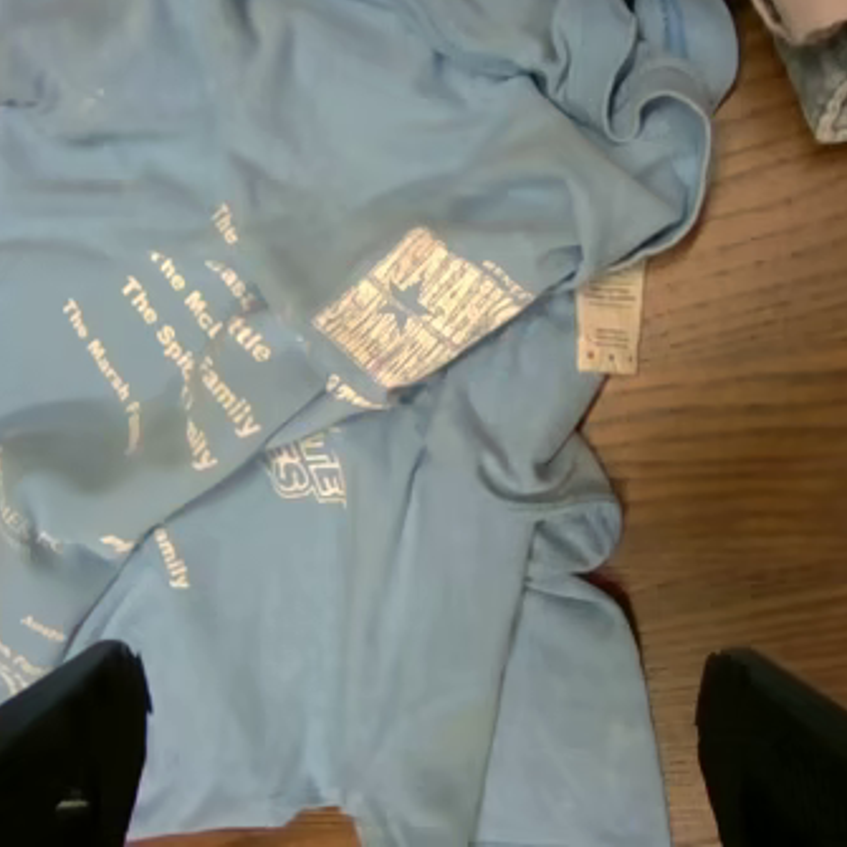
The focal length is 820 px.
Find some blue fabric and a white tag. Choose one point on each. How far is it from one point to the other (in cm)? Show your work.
Blue fabric: at (216, 451), depth ~ 34.1 cm
White tag: at (610, 299), depth ~ 28.5 cm
Offset across the image ~ 16.1 cm
Depth offset = 34.1 - 28.5 = 5.6 cm
Total distance = sqrt(offset across the image**2 + depth offset**2) = sqrt(16.1**2 + 5.6**2) = 17.0 cm
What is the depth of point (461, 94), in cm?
29.5
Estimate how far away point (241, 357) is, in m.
0.334
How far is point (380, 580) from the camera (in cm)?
32.1
